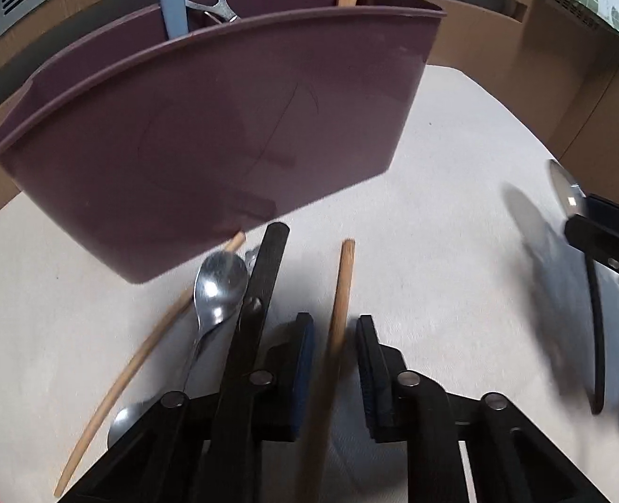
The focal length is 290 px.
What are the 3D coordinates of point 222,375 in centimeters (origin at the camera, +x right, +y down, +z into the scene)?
(-3.8, 5.4, 11.5)

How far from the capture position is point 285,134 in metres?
0.107

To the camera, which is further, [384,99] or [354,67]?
[384,99]

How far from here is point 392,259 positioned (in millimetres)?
145

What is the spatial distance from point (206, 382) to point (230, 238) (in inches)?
2.86

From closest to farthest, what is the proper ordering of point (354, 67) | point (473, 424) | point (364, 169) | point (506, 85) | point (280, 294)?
point (473, 424) → point (354, 67) → point (280, 294) → point (364, 169) → point (506, 85)

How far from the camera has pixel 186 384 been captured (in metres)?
0.114

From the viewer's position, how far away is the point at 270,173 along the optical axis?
4.84 inches

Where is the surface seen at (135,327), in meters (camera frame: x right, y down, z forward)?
(-0.089, 0.038, 0.125)

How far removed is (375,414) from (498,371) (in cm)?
9.2

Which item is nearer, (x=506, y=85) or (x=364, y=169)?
(x=364, y=169)

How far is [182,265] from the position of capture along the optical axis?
0.142m

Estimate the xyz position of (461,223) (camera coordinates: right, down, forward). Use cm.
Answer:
(9.1, -1.7, 15.7)

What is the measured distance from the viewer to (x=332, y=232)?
15.2cm

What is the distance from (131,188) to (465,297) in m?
0.159

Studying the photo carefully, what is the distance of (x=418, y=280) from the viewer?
0.457 ft

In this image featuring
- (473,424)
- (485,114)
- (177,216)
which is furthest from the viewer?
(485,114)

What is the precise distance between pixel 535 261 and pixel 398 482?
0.500 ft

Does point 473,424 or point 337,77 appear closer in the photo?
point 473,424

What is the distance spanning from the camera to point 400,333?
4.99 inches

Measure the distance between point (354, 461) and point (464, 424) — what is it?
0.062 metres

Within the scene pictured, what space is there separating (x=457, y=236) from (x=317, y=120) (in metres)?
0.103

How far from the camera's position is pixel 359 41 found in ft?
0.271
